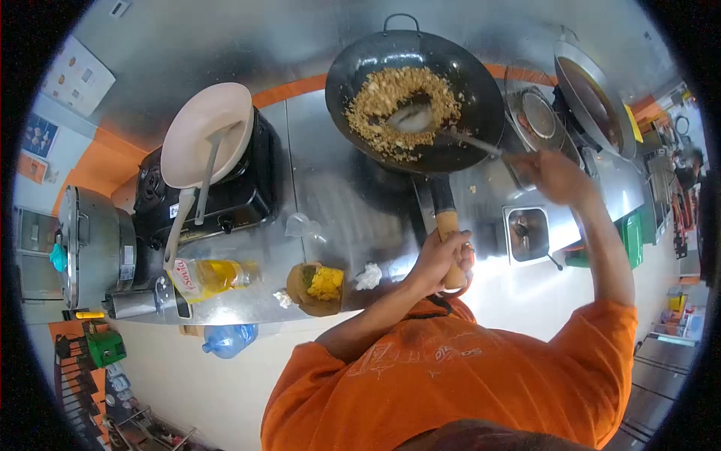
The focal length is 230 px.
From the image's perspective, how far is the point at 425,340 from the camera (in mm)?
340

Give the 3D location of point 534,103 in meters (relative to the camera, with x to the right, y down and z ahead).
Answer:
(0.534, -0.393, 0.499)

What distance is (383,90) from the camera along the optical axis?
48.8 cm

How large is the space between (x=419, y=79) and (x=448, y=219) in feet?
1.302

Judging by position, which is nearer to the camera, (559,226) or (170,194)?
(170,194)

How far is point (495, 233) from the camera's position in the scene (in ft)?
2.004

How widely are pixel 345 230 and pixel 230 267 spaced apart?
48.6cm

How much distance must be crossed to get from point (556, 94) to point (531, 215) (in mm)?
456

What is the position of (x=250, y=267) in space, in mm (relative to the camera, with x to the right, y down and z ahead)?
(-364, 124, 655)

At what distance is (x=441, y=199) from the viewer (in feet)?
1.222

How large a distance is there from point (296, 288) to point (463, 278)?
1.234 feet

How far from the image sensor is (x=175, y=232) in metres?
0.355

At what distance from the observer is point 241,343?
1.116 metres

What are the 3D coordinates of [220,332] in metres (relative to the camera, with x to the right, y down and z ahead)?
(-0.854, 0.615, 1.049)

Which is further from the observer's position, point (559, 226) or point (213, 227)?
point (559, 226)

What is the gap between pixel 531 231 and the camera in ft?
1.811

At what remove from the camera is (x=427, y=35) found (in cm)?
41.5

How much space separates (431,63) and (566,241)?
0.810 meters

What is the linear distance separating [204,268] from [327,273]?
1.057 ft

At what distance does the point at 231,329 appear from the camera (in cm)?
111.0
